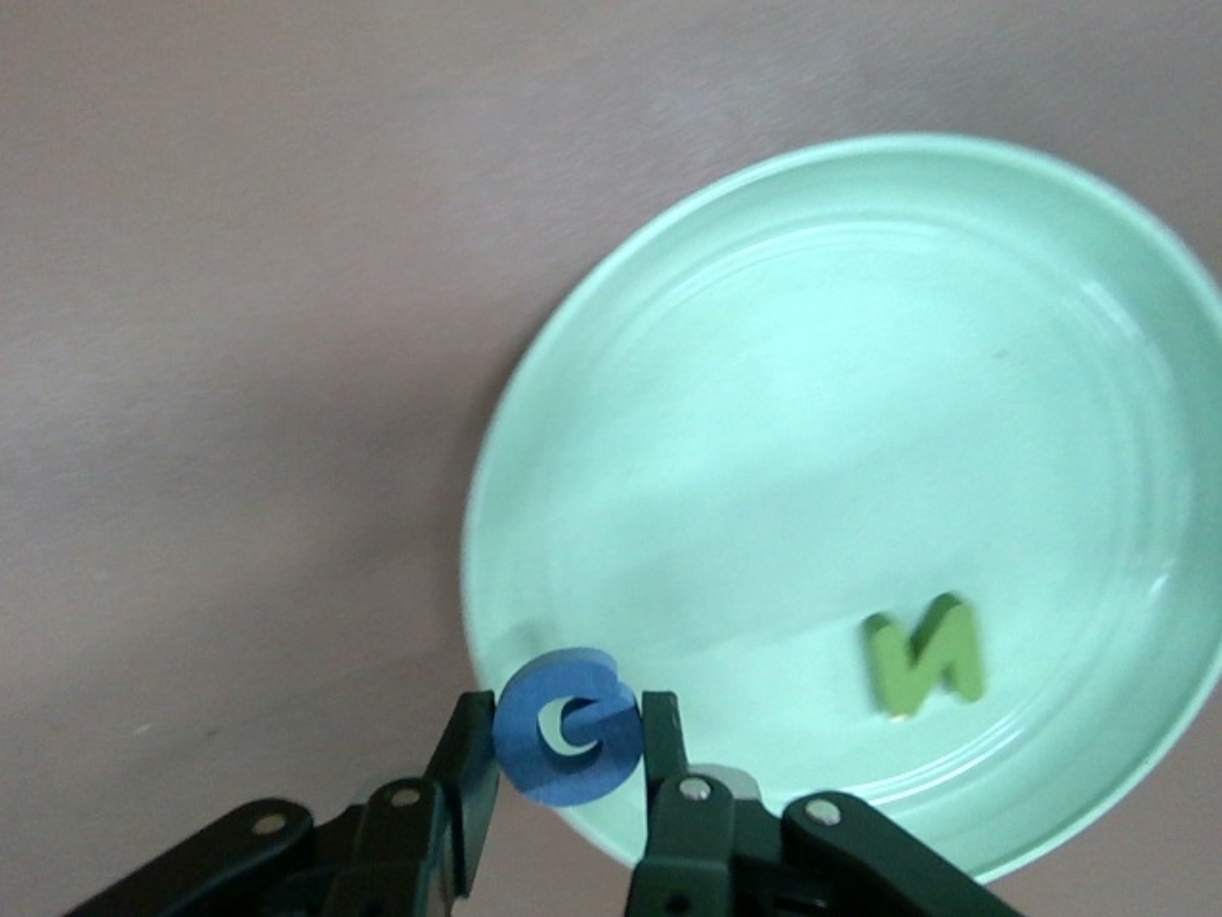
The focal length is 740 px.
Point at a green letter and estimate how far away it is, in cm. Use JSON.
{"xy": [925, 658], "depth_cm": 20.2}
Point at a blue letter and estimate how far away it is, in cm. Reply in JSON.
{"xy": [564, 726], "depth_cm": 15.0}
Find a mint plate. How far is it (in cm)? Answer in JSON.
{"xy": [764, 381], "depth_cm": 18.8}
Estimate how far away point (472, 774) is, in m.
0.13
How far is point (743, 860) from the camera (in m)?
0.10
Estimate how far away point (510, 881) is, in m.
0.22
